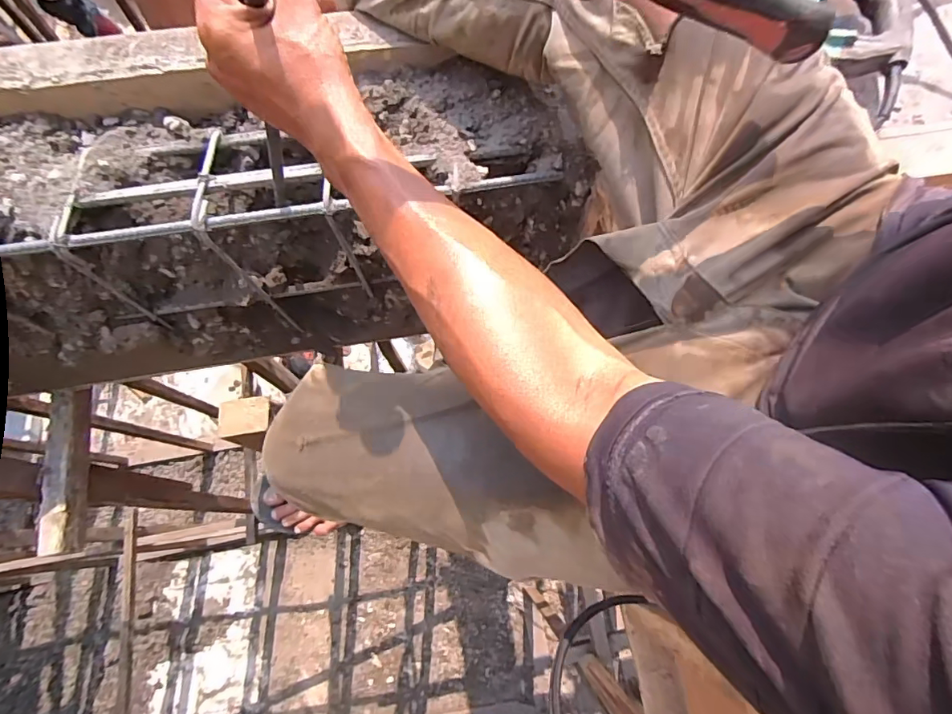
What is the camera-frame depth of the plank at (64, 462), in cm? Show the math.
Edge pixels: (73, 389), (58, 554)
True span across the line of sight ≈ 28.9 cm
Span in the image = √((73 - 58)² + (554 - 389)²) = 166 px
Focal length ≈ 490 px
Distance from the camera = focal length × true span / span in the image = 490 × 28.9 / 166 = 85.3 cm
